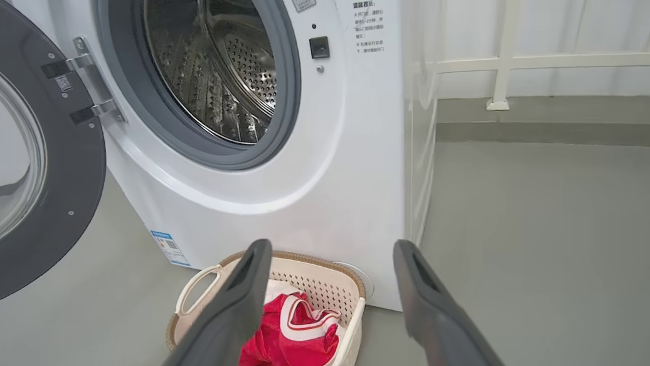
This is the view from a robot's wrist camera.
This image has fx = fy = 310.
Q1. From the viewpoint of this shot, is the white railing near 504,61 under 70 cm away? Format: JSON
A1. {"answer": false}

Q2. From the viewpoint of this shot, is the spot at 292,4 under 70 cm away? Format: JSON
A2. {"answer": true}

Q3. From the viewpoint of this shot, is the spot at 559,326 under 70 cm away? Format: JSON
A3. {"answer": true}

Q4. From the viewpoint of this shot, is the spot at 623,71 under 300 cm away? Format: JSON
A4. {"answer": true}

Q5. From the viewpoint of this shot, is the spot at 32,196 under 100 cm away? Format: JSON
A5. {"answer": true}

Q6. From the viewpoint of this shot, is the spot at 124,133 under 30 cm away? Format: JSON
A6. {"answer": false}

